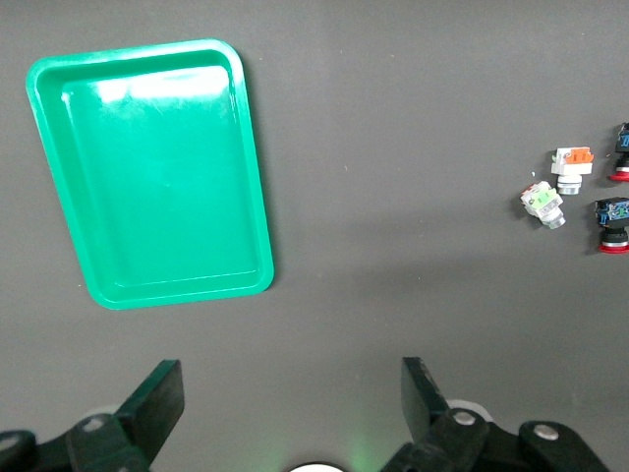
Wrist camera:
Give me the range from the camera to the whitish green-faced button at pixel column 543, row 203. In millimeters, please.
510 millimeters
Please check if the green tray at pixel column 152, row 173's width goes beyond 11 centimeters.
yes
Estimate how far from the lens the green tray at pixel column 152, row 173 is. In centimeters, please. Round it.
52 centimeters
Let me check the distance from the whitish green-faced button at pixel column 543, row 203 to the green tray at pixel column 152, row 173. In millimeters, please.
531 millimeters
